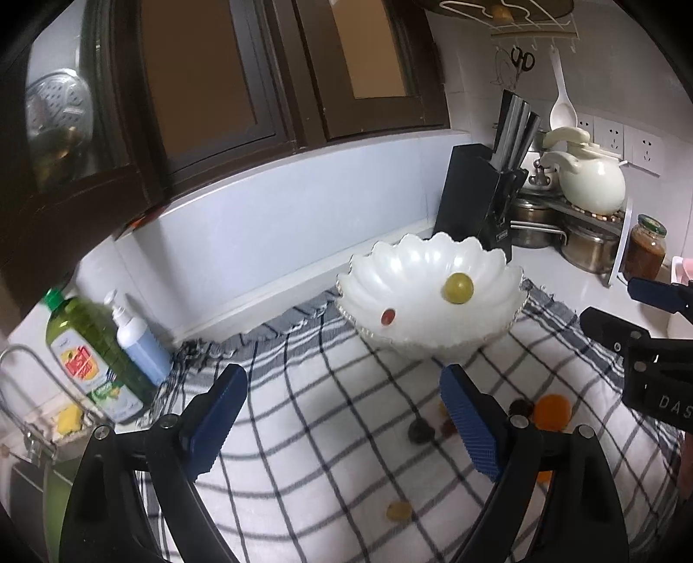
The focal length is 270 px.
The real-world distance between pixel x=417, y=152 and pixel x=532, y=408 is approximately 49.7 cm.
The real-world distance between pixel x=302, y=512 and pixel x=206, y=458 is approximately 21.6 cm.
The real-world distance between pixel x=203, y=194 and pixel x=276, y=348 is approximately 26.6 cm.
The distance from the camera to pixel x=302, y=512 is 20.0 cm.
From the viewpoint of this photo, pixel x=416, y=405 is 28.4 cm away.
Measured from the camera, pixel x=417, y=152 is 48.1 cm away.
Between pixel x=276, y=348 and pixel x=532, y=408, the object deeper in the scene is pixel x=276, y=348.
